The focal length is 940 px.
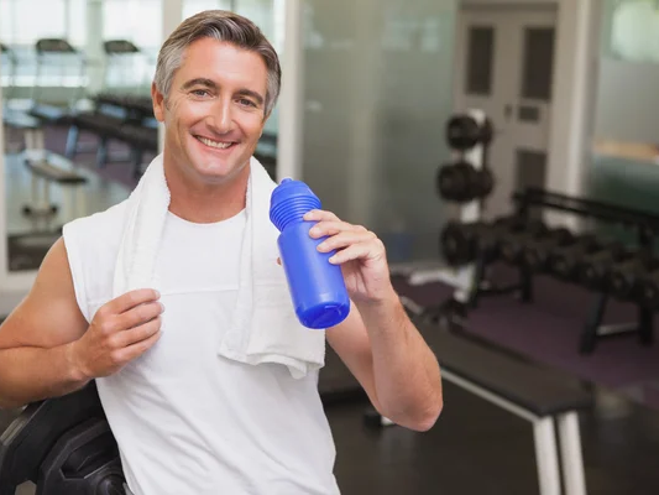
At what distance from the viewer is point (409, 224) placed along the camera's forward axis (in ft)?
16.8

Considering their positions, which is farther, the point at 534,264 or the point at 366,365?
the point at 534,264

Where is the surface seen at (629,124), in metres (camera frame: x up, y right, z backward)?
(0.64, 1.57, -4.94)

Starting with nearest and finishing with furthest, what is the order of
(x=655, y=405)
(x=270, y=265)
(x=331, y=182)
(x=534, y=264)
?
(x=270, y=265) → (x=655, y=405) → (x=534, y=264) → (x=331, y=182)

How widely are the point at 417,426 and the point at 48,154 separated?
12.0 feet

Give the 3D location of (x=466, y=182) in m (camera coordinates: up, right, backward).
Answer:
(0.29, 0.62, -4.26)

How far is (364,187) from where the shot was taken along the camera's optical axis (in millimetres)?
4978

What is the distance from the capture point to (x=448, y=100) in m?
5.06

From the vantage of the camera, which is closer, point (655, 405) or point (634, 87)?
point (655, 405)

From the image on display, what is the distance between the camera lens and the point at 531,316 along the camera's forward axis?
14.5 feet

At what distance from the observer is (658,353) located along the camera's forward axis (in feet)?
12.8

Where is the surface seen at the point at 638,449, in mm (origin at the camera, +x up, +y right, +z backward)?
(-642, 981, -3002)

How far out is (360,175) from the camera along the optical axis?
496 centimetres

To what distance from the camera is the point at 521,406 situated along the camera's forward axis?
2157mm

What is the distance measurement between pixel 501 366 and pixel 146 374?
4.99ft

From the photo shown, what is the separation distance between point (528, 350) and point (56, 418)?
3.05m

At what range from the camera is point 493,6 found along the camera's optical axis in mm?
5623

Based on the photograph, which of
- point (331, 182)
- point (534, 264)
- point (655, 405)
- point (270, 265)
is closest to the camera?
point (270, 265)

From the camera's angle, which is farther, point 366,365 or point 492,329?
point 492,329

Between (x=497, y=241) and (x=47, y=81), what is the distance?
213 centimetres

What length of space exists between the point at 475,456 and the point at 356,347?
201 centimetres

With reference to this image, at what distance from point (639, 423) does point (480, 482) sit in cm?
77

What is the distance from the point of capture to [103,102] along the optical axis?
4.44 m
